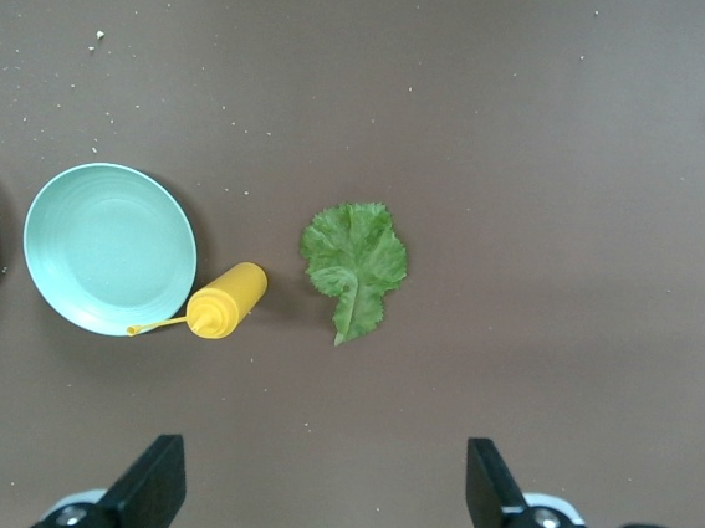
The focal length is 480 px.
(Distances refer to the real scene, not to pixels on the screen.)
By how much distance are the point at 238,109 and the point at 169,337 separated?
282mm

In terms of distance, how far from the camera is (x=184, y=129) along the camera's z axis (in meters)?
0.542

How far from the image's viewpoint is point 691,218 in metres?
0.533

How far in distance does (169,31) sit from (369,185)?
27.2 centimetres

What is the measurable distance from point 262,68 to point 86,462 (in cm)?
54.3

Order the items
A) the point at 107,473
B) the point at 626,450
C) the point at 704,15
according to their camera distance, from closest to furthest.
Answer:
1. the point at 704,15
2. the point at 626,450
3. the point at 107,473

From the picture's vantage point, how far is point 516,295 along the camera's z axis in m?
0.559

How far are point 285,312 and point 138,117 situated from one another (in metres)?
0.274

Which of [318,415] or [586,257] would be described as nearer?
[586,257]

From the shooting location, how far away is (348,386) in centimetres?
59.0

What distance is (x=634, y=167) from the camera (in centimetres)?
52.7

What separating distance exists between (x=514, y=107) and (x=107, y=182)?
45.7cm

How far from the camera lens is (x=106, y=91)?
1.765ft

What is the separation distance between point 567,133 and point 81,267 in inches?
22.71

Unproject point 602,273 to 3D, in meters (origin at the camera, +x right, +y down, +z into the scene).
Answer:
(0.290, 0.012, 0.550)

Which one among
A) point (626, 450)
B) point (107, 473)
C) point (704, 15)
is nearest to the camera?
point (704, 15)

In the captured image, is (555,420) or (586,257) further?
(555,420)

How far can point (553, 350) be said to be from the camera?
1.868ft

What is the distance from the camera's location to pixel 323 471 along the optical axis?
61.2cm

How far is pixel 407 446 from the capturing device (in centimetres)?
60.0

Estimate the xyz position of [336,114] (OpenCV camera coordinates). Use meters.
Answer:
(-0.018, -0.164, 0.532)

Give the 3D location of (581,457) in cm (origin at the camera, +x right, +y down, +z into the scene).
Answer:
(29.0, 24.6, 59.3)

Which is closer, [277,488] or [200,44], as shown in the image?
[200,44]
